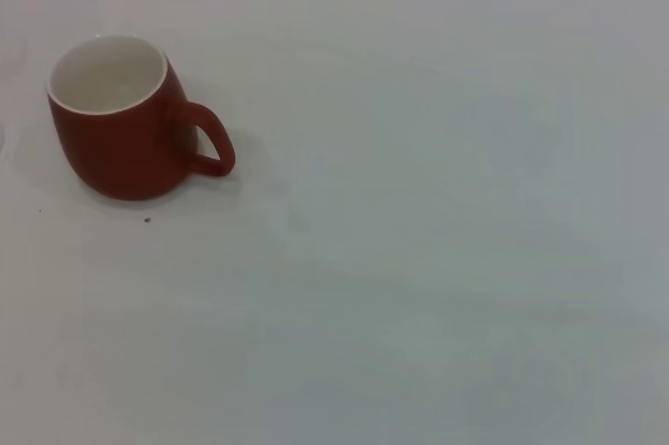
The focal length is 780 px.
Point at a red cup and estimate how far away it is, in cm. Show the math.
Pixel: (122, 122)
Opposite edges: (59, 138), (188, 98)
Size in the image = √((188 - 59)² + (138 - 98)²) = 135 px
Actual size ≈ 9.0 cm
Distance from the camera = focal length · actual size / size in the image = 780 · 9.0 / 135 = 52.0 cm
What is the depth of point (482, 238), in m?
0.574
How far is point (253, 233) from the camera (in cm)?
57.4
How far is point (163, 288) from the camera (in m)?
0.549
